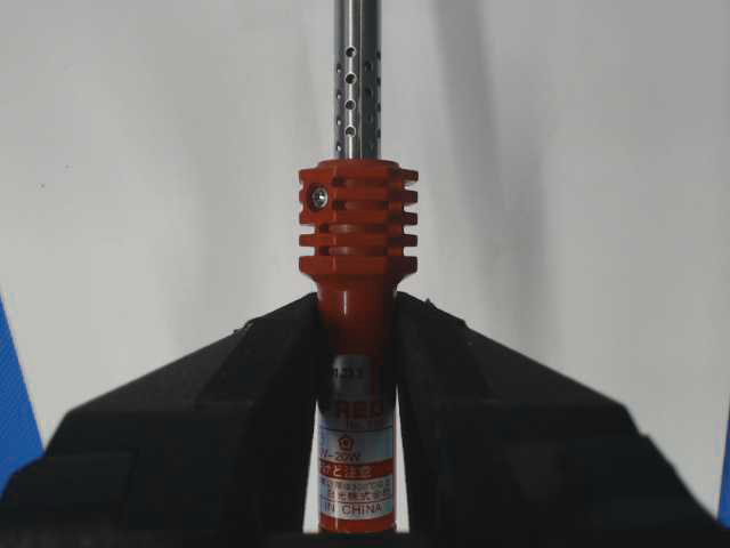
Q1. What's the camera's distance to the spot at pixel [339, 284], in centimetres?
A1. About 14.7 cm from the camera.

Q2. What's the depth to the spot at pixel [24, 99], in centimetres?
A2. The camera is 19.7 cm from the spot at pixel [24, 99].

Q3. Could you work out the distance between the spot at pixel [419, 232] and the spot at pixel [339, 284], in centimetres?
A3. Approximately 7.8 cm.

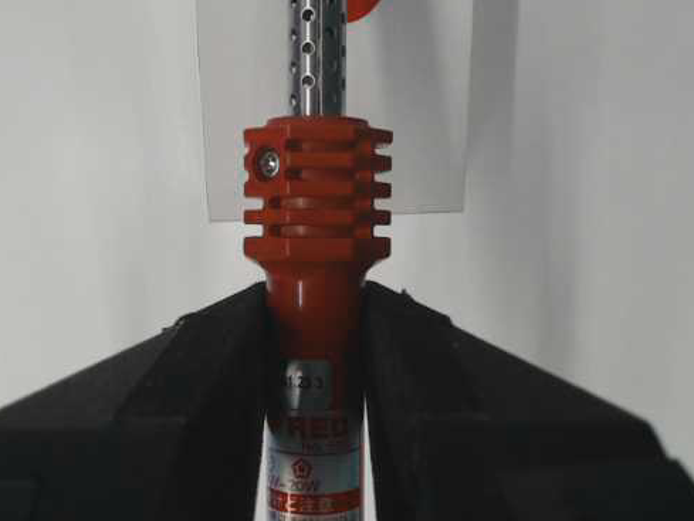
Q4. What's the camera's distance to the spot at pixel [561, 257], in centimetres?
A4. About 22.7 cm from the camera.

Q5. What's the depth to the spot at pixel [484, 263], in centimetres?
A5. The camera is 22.6 cm from the spot at pixel [484, 263].

Q6. Could you work out the distance between the spot at pixel [603, 270] and the spot at pixel [601, 124], in centimetres?
A6. Approximately 3.7 cm.

